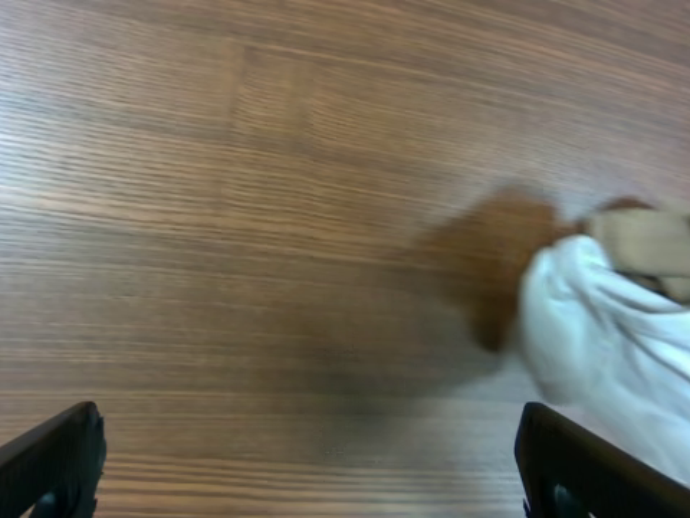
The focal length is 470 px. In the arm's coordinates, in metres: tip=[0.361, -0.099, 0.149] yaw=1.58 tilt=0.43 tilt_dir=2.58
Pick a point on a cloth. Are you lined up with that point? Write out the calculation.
Cloth: pixel (656, 236)
Spot straight below the gripper: (240, 294)
Error right in the image ≈ 0.250 m
Error up in the image ≈ 0.032 m
Image right, in the arm's axes = (cos(yaw), sin(yaw)) = (cos(1.58), sin(1.58)) = (-0.009, 1.000)
Image up, in the arm's axes = (-sin(yaw), cos(yaw)) = (-1.000, -0.009)
Move = error right × image right + error up × image up = 0.250 × (-0.009, 1.000) + 0.032 × (-1.000, -0.009) = (-0.034, 0.250) m
New position = tip + move = (0.361, -0.099) + (-0.034, 0.250) = (0.327, 0.151) m
Distance to move = √((-0.034)² + 0.250²) = 0.252 m
Lined up (within 0.02 m)? 0.252 ≥ 0.02, so no
